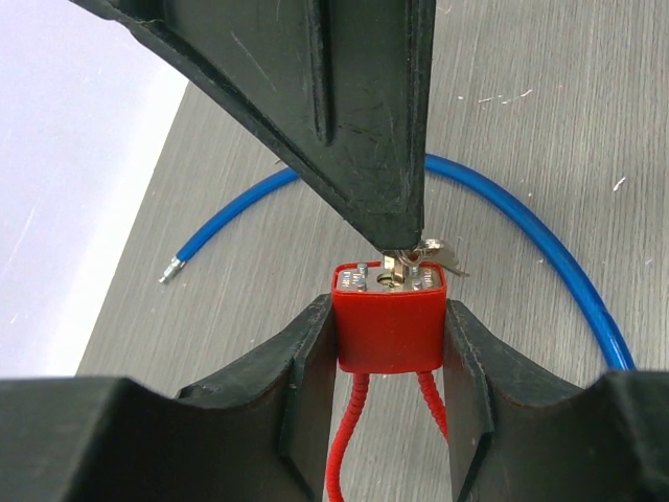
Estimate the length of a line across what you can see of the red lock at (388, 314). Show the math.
Physical size ≈ 3.2 cm
Edge pixels: (388, 271), (388, 373)
Size in the image = 373 − 271 = 102 px
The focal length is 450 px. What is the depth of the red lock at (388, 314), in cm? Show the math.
Depth = focal length × physical size ÷ size in the image = 450 × 3.2 ÷ 102 = 14.1 cm
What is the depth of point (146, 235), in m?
0.51
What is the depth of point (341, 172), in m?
0.11
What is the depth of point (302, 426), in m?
0.09
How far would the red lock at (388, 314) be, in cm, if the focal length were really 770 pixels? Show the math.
Depth = focal length × physical size ÷ size in the image = 770 × 3.2 ÷ 102 = 24.2 cm
